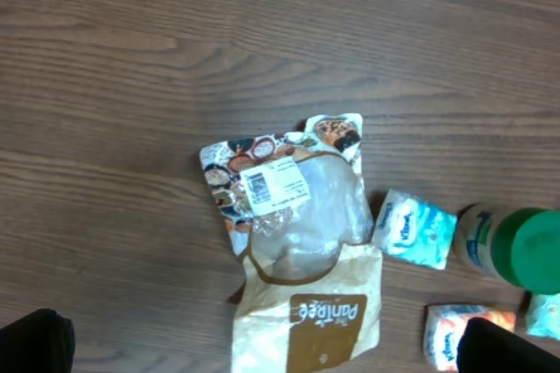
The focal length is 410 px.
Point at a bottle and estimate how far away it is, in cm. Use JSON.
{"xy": [526, 245], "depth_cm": 30.9}
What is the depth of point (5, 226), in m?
0.361
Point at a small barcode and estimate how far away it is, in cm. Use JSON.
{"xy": [259, 190], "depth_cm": 32.5}
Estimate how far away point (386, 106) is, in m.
0.382
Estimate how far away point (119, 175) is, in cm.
36.6
